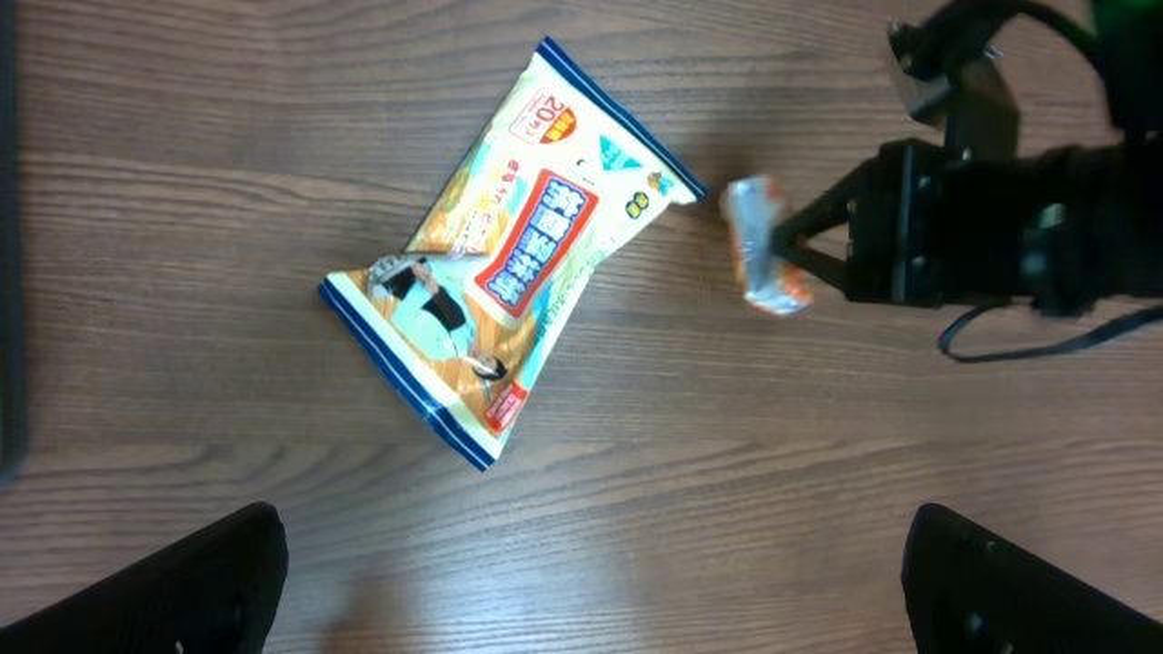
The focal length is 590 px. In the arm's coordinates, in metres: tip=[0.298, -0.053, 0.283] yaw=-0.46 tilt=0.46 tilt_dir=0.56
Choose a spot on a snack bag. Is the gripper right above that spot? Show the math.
Snack bag: at (455, 309)
Spot straight below the gripper: (472, 361)
Offset right in the image ≈ -0.008 m
Offset up in the image ≈ 0.028 m
Image right, in the arm's axes = (cos(yaw), sin(yaw)) = (cos(-0.46), sin(-0.46)) = (0.896, -0.444)
Image up, in the arm's axes = (-sin(yaw), cos(yaw)) = (0.444, 0.896)
Move = offset right × image right + offset up × image up = -0.008 × (0.896, -0.444) + 0.028 × (0.444, 0.896) = (0.005, 0.029) m
Target = tip + move = (0.298, -0.053) + (0.005, 0.029) = (0.303, -0.024) m
Length of the move = √(0.005² + 0.029²) = 0.029 m
Lined up (within 0.02 m)? 0.029 ≥ 0.02, so no
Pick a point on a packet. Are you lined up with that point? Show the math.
Packet: at (769, 278)
Spot straight below the gripper: (472, 361)
Offset right in the image ≈ 0.171 m
Offset up in the image ≈ 0.048 m
Image right, in the arm's axes = (cos(yaw), sin(yaw)) = (cos(-0.46), sin(-0.46)) = (0.896, -0.444)
Image up, in the arm's axes = (-sin(yaw), cos(yaw)) = (0.444, 0.896)
Move = offset right × image right + offset up × image up = 0.171 × (0.896, -0.444) + 0.048 × (0.444, 0.896) = (0.175, -0.033) m
Target = tip + move = (0.298, -0.053) + (0.175, -0.033) = (0.473, -0.086) m
Length of the move = √(0.175² + (-0.033)²) = 0.178 m
Lined up (within 0.02 m)? 0.178 ≥ 0.02, so no
